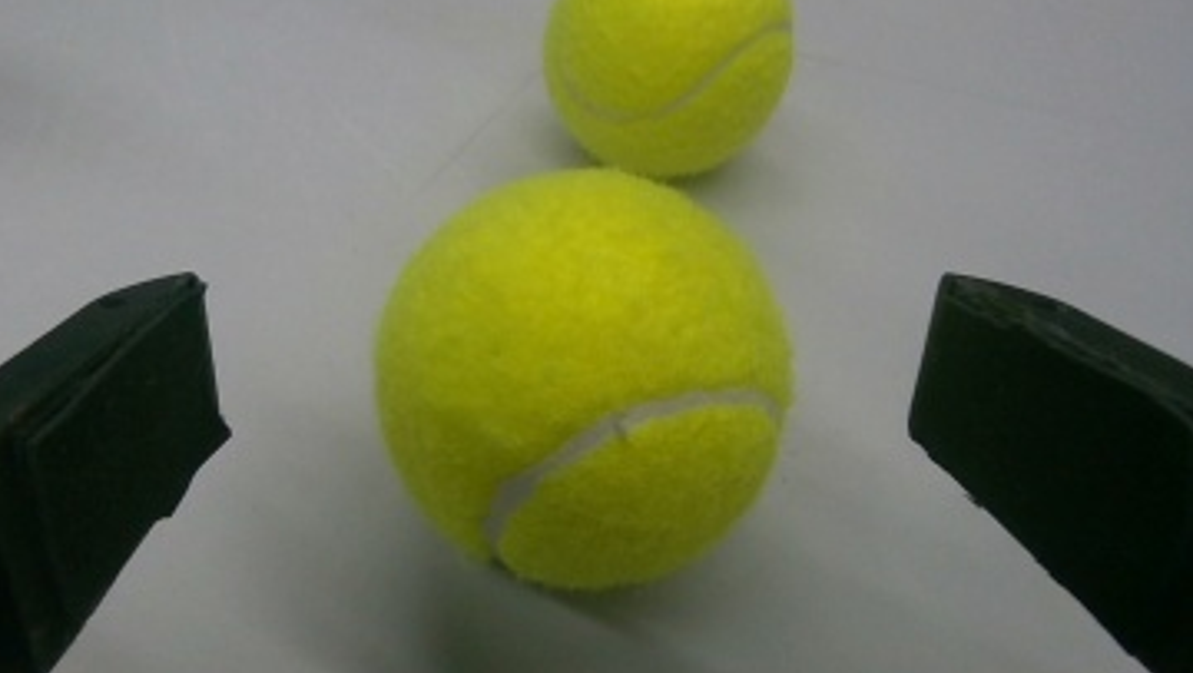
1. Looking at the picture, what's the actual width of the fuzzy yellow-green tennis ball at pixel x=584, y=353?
5.9 cm
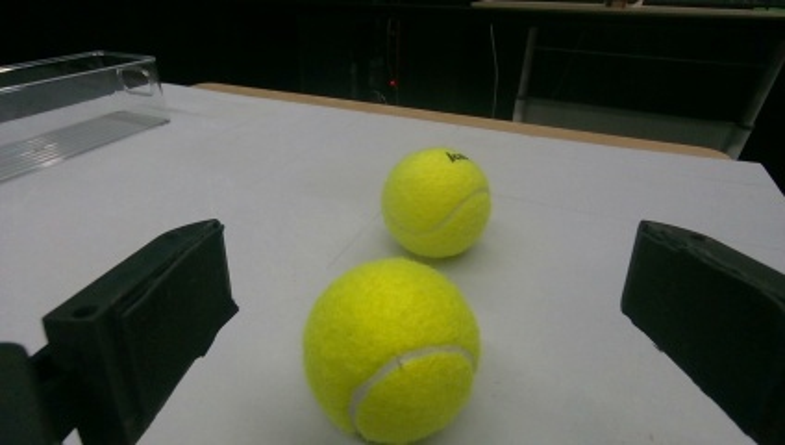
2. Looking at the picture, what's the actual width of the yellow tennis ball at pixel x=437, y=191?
6.1 cm
